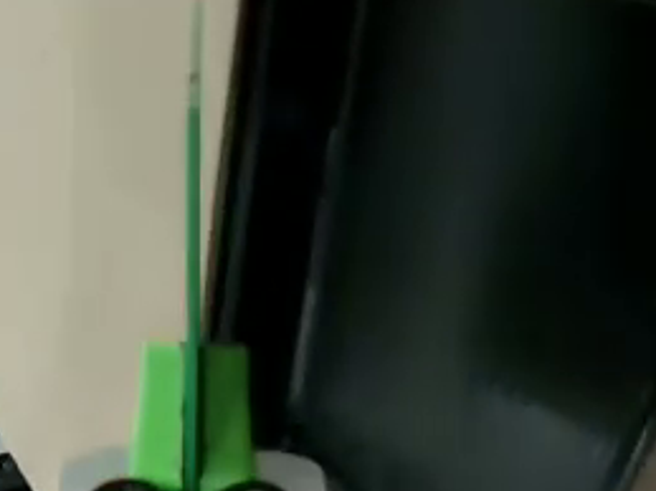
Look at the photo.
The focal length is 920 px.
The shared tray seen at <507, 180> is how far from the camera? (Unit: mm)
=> 202 mm
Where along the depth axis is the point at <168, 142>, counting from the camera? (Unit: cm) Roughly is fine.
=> 33 cm
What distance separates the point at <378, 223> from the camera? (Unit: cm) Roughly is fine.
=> 24 cm
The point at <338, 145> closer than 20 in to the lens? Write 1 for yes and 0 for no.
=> 1
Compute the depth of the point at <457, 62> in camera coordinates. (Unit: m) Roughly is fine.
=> 0.21 m
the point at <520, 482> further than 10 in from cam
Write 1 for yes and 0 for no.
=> 0
